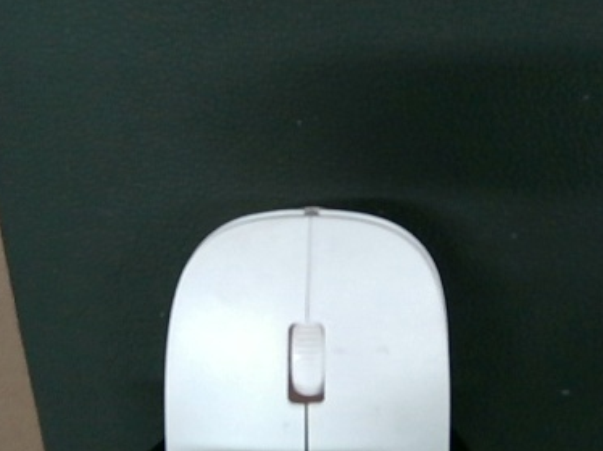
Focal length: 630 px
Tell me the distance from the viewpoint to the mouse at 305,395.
approx. 11.8 centimetres
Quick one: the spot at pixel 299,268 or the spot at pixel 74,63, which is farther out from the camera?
the spot at pixel 74,63
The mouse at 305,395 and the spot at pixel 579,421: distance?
approx. 8.3 centimetres
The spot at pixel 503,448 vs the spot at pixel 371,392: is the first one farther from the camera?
yep
